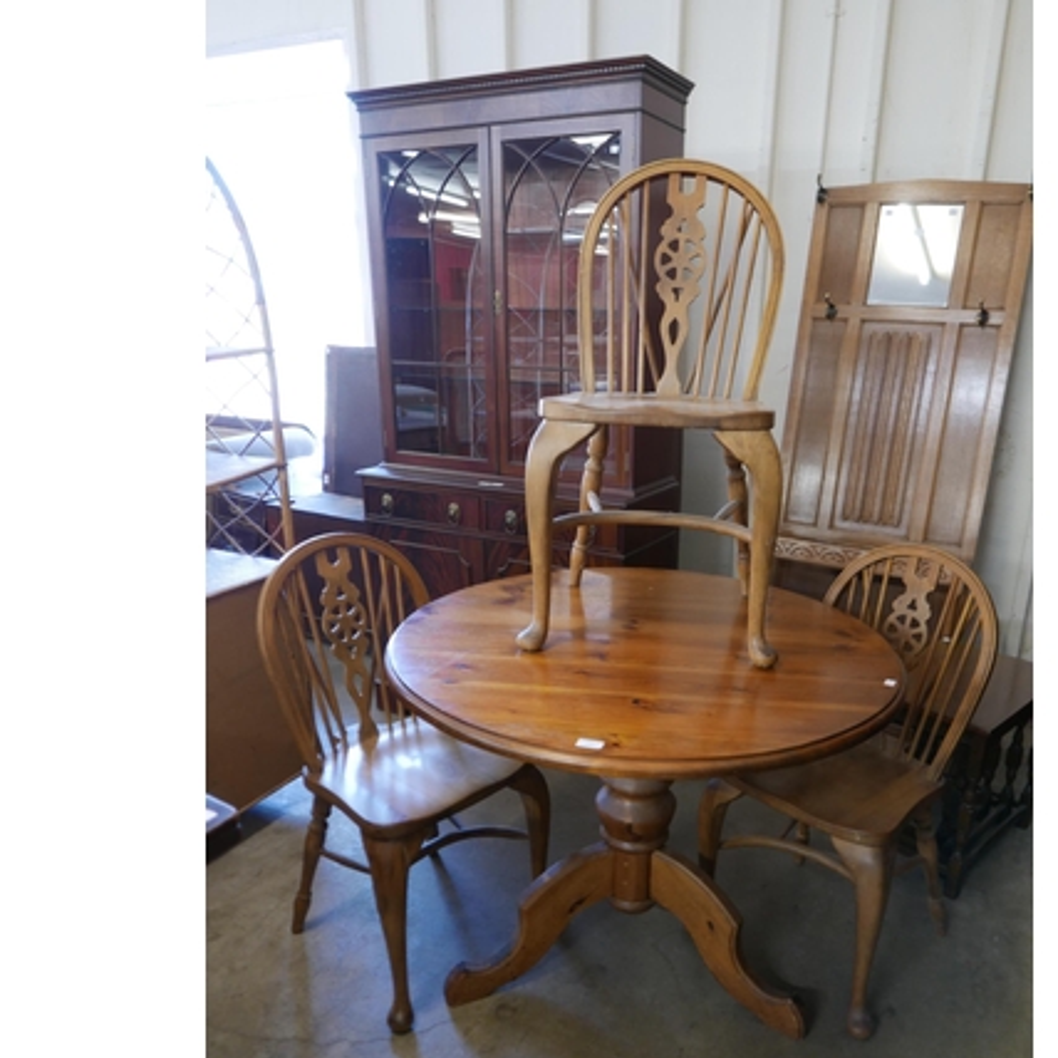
Input: Find the true width of the table tripod foot at pixel (719, 940).
A. 0.02 m
B. 0.21 m
C. 0.10 m
D. 0.05 m
Output: C
Input: Depth reading at the glazed display cabinet at pixel (501, 301)?
A. 2.97 m
B. 1.40 m
Output: A
Input: Tell me how far into the scene the table pedestal base at pixel (630, 890) sits, measured from the camera.
A. 9.27 m
B. 2.17 m
C. 4.48 m
D. 1.05 m
Output: B
